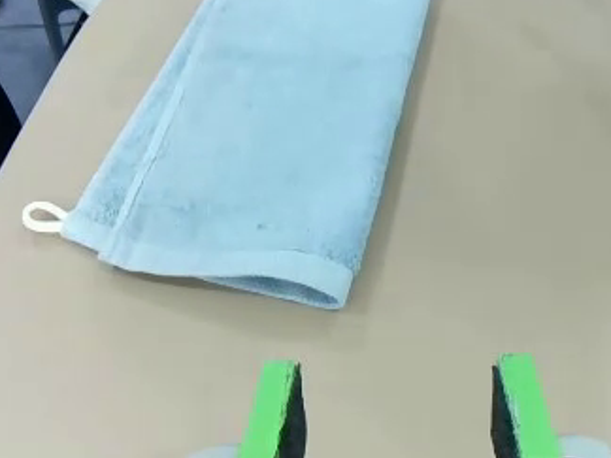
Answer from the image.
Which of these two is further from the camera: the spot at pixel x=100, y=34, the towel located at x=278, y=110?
The spot at pixel x=100, y=34 is further away.
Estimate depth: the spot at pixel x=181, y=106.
Around 45.5 cm.
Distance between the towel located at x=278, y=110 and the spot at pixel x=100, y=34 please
Approximately 17.6 cm.
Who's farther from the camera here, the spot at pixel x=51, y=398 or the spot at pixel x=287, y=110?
The spot at pixel x=287, y=110 is the more distant one.
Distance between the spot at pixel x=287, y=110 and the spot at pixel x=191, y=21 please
Just about 12.5 cm.
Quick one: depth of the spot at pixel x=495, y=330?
About 35.0 cm from the camera.
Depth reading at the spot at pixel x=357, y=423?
33.3 cm, roughly.
